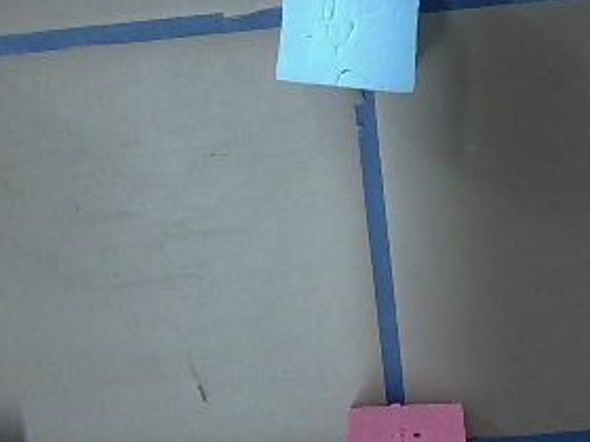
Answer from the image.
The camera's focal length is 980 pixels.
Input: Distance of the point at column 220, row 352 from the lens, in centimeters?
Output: About 52.1 cm.
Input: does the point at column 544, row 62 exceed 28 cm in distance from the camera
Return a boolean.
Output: True
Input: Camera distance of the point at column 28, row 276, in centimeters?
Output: About 51.8 cm.
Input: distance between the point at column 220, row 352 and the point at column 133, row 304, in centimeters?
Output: About 5.1 cm.
